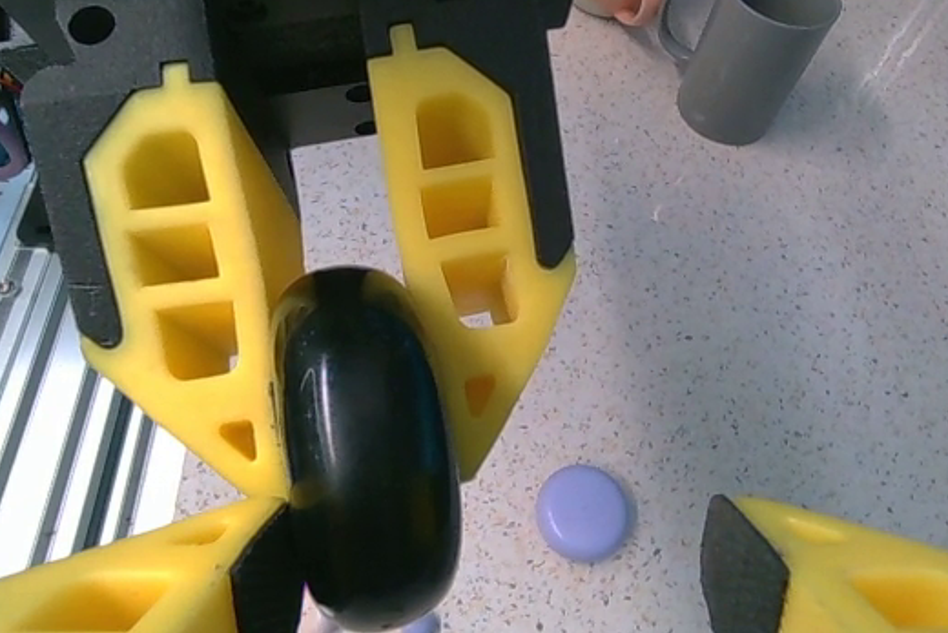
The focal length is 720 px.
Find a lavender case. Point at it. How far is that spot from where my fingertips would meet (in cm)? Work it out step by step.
Where the fingertips would meet: pixel (503, 533), depth ≈ 9.3 cm
Lavender case: pixel (586, 511), depth ≈ 36.8 cm
Ahead = object depth - fingertip depth = 36.8 - 9.3 = 27.5 cm
Right of the fingertips ≈ 4.7 cm
Down from the fingertips ≈ 9.1 cm
Total distance = √(ahead² + right² + down²) = √(27.5² + 4.7² + 9.1²) = 29.3 cm
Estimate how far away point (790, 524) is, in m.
0.080
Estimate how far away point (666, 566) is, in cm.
37.6
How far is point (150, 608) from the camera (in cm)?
6.9
